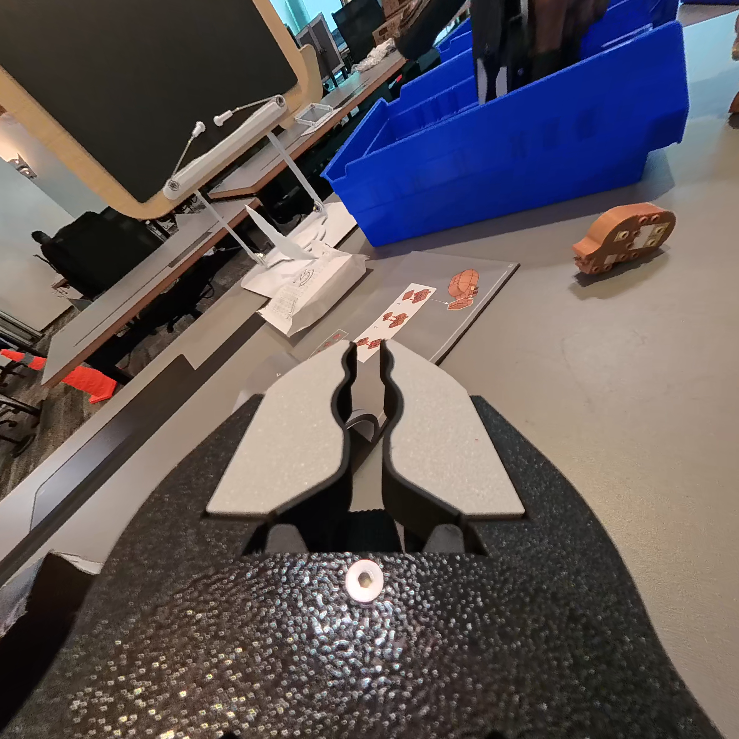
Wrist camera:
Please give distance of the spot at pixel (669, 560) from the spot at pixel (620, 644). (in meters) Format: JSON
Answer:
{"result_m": 0.126}
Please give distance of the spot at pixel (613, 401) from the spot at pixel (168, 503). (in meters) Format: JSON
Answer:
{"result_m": 0.208}
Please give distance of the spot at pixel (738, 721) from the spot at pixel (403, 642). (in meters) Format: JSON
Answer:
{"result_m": 0.150}
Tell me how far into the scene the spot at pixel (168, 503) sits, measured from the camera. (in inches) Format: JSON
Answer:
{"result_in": 2.5}
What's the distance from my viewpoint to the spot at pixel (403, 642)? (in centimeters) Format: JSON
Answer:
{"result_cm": 4.3}
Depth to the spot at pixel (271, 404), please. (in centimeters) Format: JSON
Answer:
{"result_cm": 9.0}
